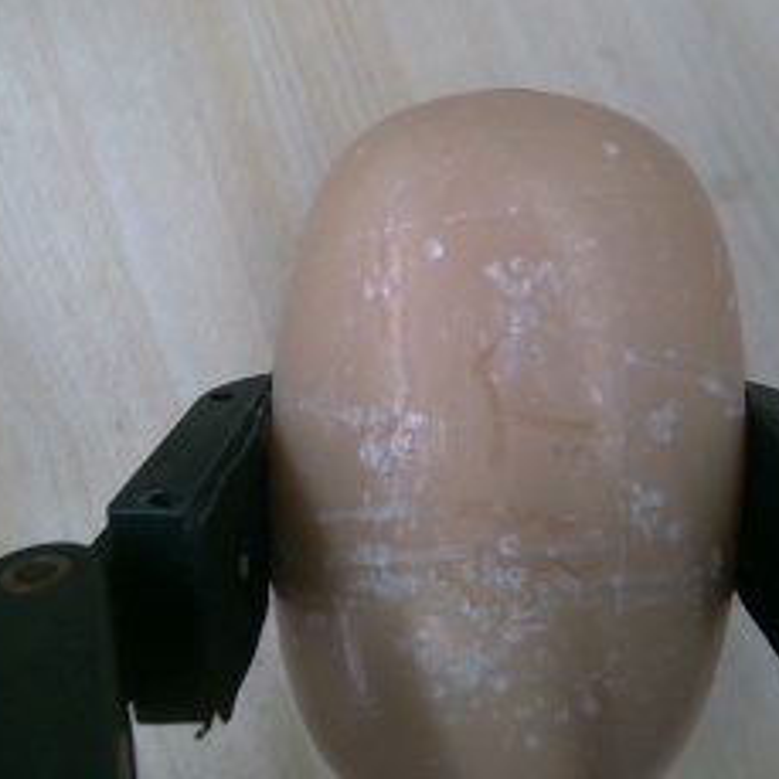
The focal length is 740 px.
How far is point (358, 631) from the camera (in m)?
0.072
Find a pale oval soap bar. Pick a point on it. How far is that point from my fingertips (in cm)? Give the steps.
Where the fingertips would meet: at (482, 413), depth ≈ 11.2 cm
Pale oval soap bar: at (508, 433), depth ≈ 6.8 cm
Forward = object depth - fingertip depth = 6.8 - 11.2 = -4.4 cm
Right of the fingertips ≈ -0.1 cm
Down from the fingertips ≈ -0.1 cm
Straight-line distance = sqrt(forward^2 + right^2 + down^2) = sqrt((-4.4)^2 + (-0.1)^2 + (-0.1)^2) = 4.4 cm
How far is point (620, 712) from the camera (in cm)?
7.1
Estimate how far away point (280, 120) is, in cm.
13.5
